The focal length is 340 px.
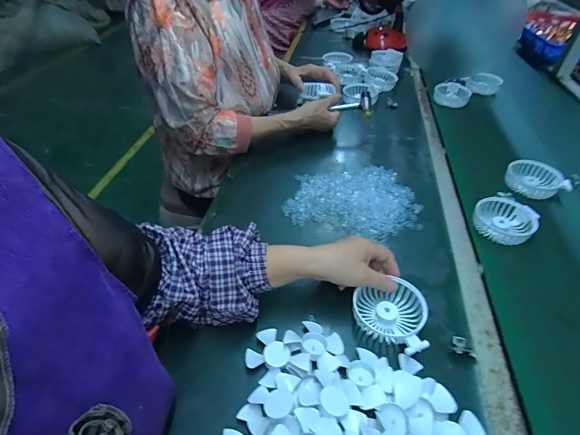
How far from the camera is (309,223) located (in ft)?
1.950

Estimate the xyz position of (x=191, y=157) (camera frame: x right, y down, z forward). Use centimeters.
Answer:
(-24.1, -14.7, 83.0)

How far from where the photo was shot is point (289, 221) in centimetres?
59.3

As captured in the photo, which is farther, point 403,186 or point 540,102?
point 540,102

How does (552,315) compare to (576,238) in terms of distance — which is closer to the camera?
(552,315)

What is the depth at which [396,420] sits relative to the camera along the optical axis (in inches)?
14.18

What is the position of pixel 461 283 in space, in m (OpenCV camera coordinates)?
(0.248, 0.096, 0.500)

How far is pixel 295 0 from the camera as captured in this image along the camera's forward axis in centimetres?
150.1

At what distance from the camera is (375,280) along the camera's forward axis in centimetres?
45.2

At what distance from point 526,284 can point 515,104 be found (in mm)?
818

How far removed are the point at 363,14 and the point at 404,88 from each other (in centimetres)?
57.8

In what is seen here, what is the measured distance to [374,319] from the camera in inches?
17.62

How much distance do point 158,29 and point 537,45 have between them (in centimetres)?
137.0

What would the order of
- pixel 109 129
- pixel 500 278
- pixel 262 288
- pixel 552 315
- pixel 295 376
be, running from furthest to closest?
pixel 109 129 → pixel 500 278 → pixel 552 315 → pixel 262 288 → pixel 295 376

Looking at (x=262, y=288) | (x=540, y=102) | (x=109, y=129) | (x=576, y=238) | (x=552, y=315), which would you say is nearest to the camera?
(x=262, y=288)

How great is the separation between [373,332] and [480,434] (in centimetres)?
14.3

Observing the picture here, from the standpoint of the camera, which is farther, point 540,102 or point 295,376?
point 540,102

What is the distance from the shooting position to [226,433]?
349 mm

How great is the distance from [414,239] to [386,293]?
13.9 cm

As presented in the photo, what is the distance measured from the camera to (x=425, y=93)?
1010 mm

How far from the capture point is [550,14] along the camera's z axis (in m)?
1.784

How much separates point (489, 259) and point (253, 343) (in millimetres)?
397

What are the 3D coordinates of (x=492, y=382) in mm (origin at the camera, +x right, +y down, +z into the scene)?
(234, 192, 404)
